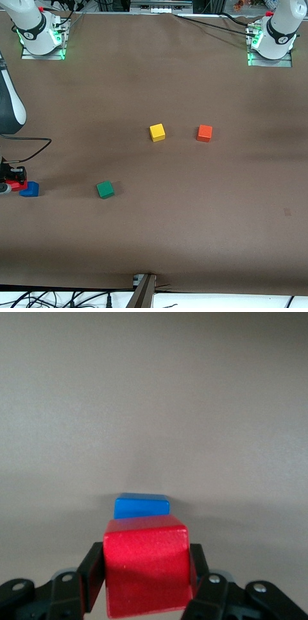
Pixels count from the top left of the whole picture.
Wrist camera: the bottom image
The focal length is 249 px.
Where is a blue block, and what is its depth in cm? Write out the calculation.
Location: (142, 505)
Edge pixels: (114, 506), (169, 506)
Apparent span = 169 − 114 = 55 px
True span ≈ 4.8 cm
Distance = focal length × true span / apparent span = 249 × 4.8 / 55 = 21.7 cm
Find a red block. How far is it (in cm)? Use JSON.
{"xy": [146, 573], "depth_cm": 14.3}
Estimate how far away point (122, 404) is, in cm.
26.9
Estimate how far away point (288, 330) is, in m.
0.277
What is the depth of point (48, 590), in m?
0.113
